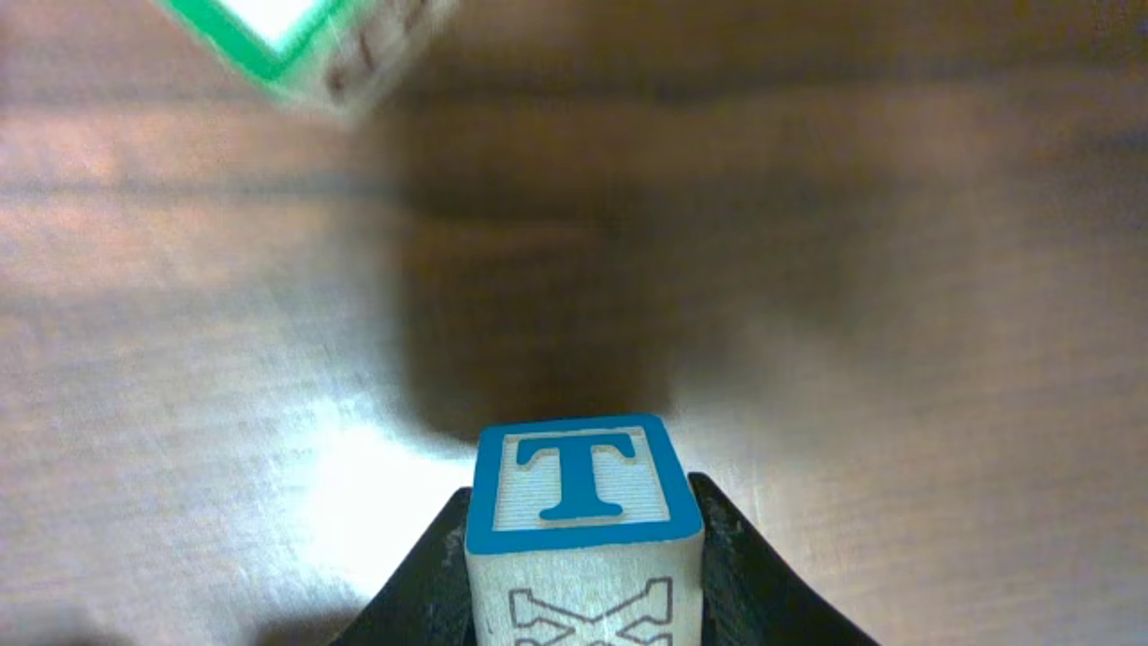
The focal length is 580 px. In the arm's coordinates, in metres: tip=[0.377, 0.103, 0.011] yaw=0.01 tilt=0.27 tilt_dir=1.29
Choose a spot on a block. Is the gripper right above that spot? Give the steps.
Block: pixel (583, 519)
Spot straight below the gripper: (567, 534)
Error right in the picture ≈ 0.001 m
Error up in the picture ≈ 0.015 m
Picture right, in the arm's axes = (cos(yaw), sin(yaw)) = (cos(0.01), sin(0.01)) = (1.000, 0.010)
Picture up, in the arm's axes = (-sin(yaw), cos(yaw)) = (-0.010, 1.000)
Move = error right × picture right + error up × picture up = 0.001 × (1.000, 0.010) + 0.015 × (-0.010, 1.000) = (0.001, 0.015) m
Goal = tip + move = (0.377, 0.103) + (0.001, 0.015) = (0.378, 0.118) m
Length of the move = √(0.001² + 0.015²) = 0.015 m
Lined up (within 0.02 m)? 0.015 < 0.02, so yes
